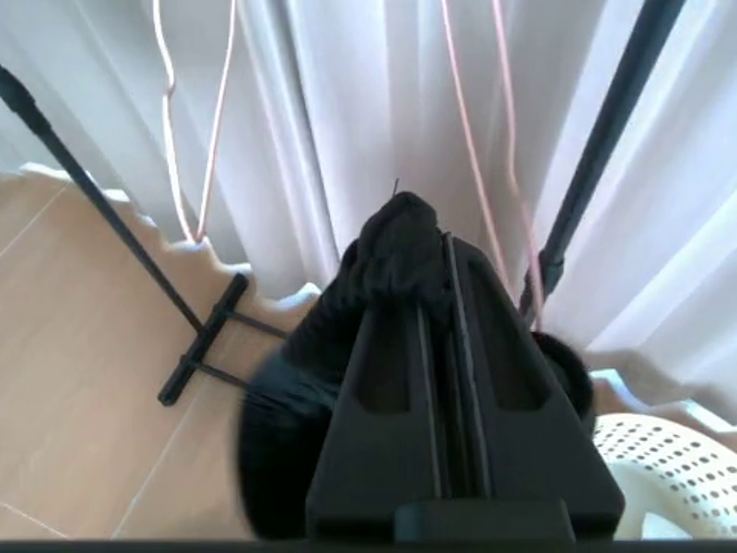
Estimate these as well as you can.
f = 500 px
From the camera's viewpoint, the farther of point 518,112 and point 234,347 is point 234,347.
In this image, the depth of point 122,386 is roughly one hundred thirty-six centimetres.
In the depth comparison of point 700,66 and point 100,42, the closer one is point 700,66.
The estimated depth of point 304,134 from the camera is eighty-five centimetres.
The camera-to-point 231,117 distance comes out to ninety-two centimetres.
